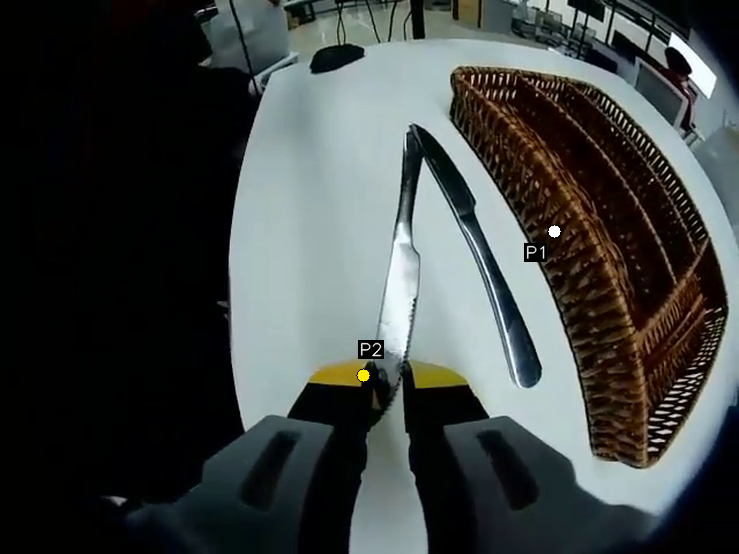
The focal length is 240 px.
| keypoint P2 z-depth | 96 millimetres |
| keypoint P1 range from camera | 120 millimetres |
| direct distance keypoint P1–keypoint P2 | 132 millimetres |
